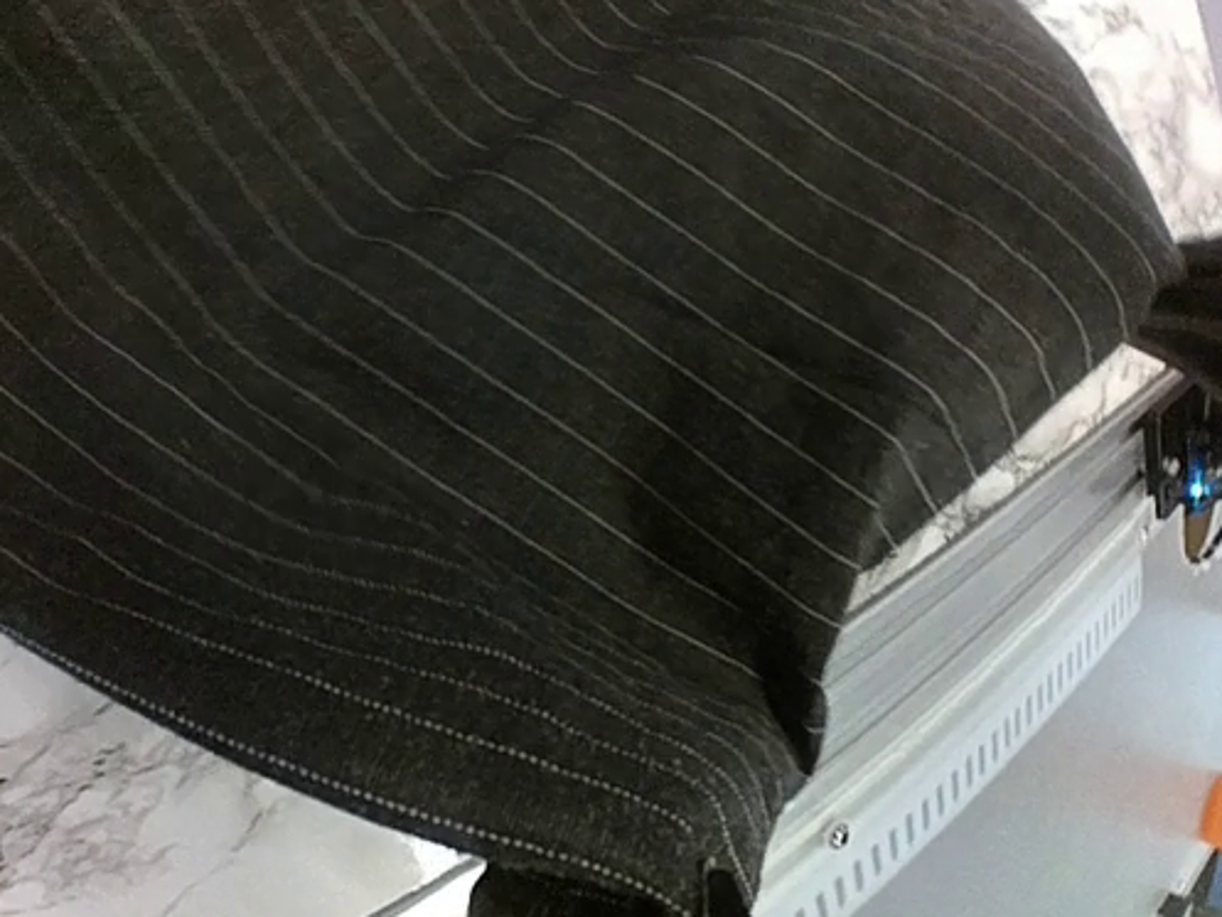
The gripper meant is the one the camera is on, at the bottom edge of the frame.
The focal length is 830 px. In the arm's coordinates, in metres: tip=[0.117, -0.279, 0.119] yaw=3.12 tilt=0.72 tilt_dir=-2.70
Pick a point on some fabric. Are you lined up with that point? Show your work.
Fabric: pixel (451, 293)
Spot straight below the gripper: (394, 664)
Error right in the picture ≈ 0.012 m
Error up in the picture ≈ 0.081 m
Picture right, in the arm's axes = (cos(yaw), sin(yaw)) = (cos(3.12), sin(3.12)) = (-1.000, 0.022)
Picture up, in the arm's axes = (-sin(yaw), cos(yaw)) = (-0.022, -1.000)
Move = error right × picture right + error up × picture up = 0.012 × (-1.000, 0.022) + 0.081 × (-0.022, -1.000) = (-0.014, -0.081) m
Target = tip + move = (0.117, -0.279) + (-0.014, -0.081) = (0.103, -0.360) m
Length of the move = √((-0.014)² + (-0.081)²) = 0.082 m
Lined up (within 0.02 m)? 0.082 ≥ 0.02, so no
